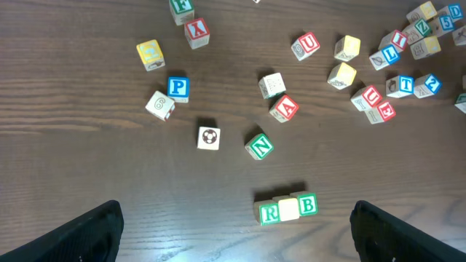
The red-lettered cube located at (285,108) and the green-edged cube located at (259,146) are 3 in apart.
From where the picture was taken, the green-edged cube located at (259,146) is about 14 in away.
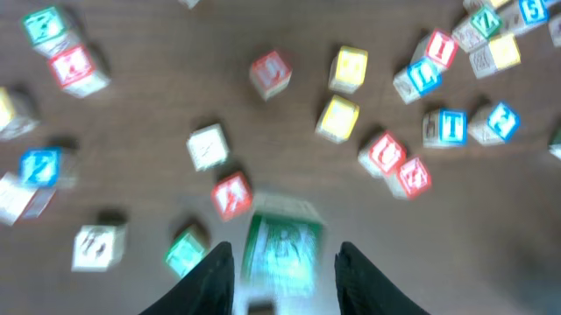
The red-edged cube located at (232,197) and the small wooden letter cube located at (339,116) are 5 in apart.
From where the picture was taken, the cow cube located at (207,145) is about 10 in away.
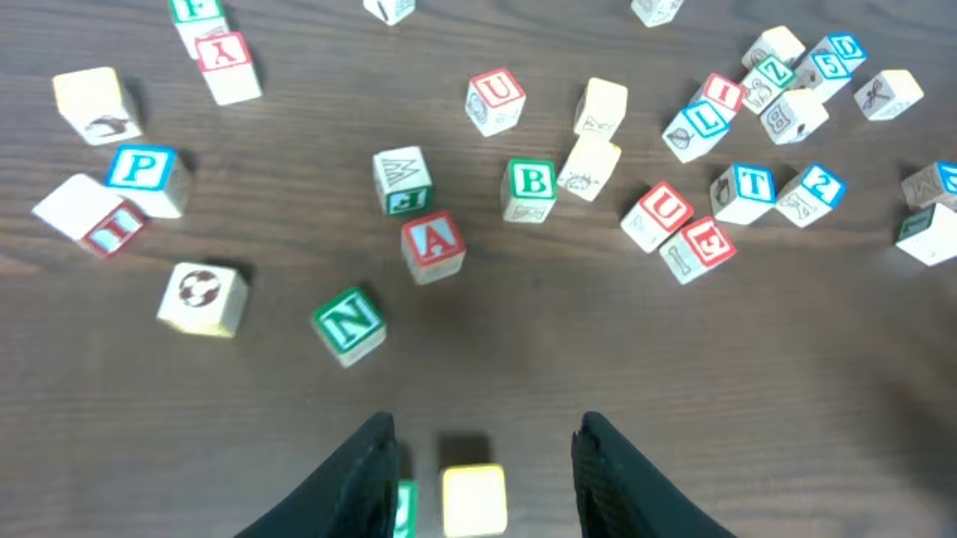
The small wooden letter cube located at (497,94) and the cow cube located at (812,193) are 9 in apart.
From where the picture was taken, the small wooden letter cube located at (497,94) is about 13 in away.
